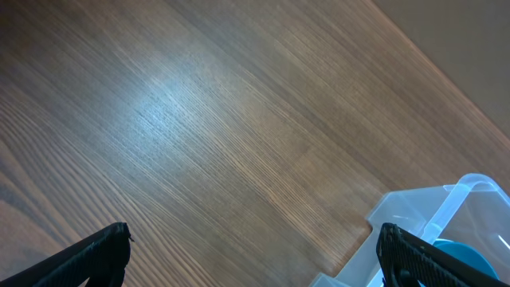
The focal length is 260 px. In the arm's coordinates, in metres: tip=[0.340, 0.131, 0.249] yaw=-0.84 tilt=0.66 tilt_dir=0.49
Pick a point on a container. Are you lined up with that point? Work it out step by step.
Container: pixel (479, 204)
Spot straight below the gripper: (218, 203)
Error right in the picture ≈ 0.289 m
Error up in the picture ≈ 0.004 m
Picture right, in the arm's axes = (cos(yaw), sin(yaw)) = (cos(-0.84), sin(-0.84)) = (0.667, -0.745)
Picture up, in the arm's axes = (-sin(yaw), cos(yaw)) = (0.745, 0.667)
Move = error right * picture right + error up * picture up = 0.289 * (0.667, -0.745) + 0.004 * (0.745, 0.667) = (0.196, -0.213) m
New position = tip + move = (0.340, 0.131) + (0.196, -0.213) = (0.536, -0.082) m
Length of the move = sqrt(0.196^2 + (-0.213)^2) = 0.289 m
Lined up (within 0.02 m)? 0.289 >= 0.02, so no
